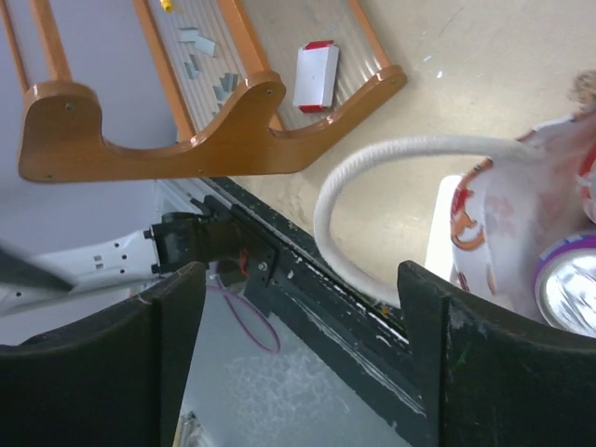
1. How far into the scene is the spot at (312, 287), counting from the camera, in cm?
approx. 50.4 centimeters
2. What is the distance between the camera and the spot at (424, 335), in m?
approx. 0.117 meters
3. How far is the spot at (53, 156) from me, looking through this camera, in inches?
approx. 10.4 inches
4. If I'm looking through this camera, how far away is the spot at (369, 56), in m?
approx. 0.398 meters
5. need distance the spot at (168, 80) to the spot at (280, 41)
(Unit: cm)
approx. 17.5 centimeters
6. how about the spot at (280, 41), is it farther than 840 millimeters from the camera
no
